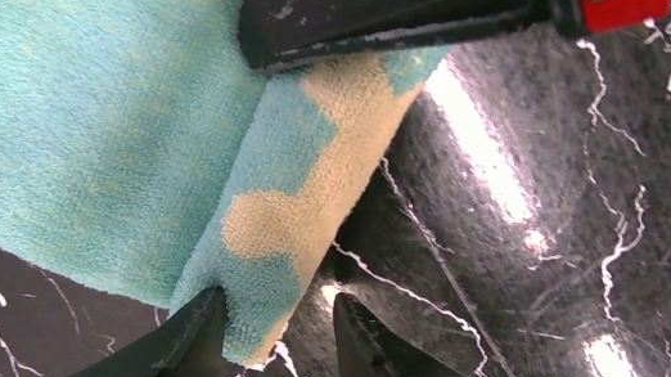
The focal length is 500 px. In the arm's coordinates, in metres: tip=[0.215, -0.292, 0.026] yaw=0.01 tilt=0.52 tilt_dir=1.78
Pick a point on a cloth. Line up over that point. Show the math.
Cloth: at (70, 108)
Spot straight below the gripper: (278, 307)
Gap right in the picture ≈ -0.056 m
Gap up in the picture ≈ 0.057 m
Picture right, in the arm's axes = (cos(yaw), sin(yaw)) = (cos(0.01), sin(0.01)) = (1.000, 0.010)
Picture up, in the arm's axes = (-sin(yaw), cos(yaw)) = (-0.010, 1.000)
Move = gap right × picture right + gap up × picture up = -0.056 × (1.000, 0.010) + 0.057 × (-0.010, 1.000) = (-0.057, 0.056) m
Target = tip + move = (0.215, -0.292) + (-0.057, 0.056) = (0.158, -0.236) m
Distance to move = √((-0.057)² + 0.056²) = 0.080 m
Already lined up (within 0.02 m)? 0.080 ≥ 0.02, so no
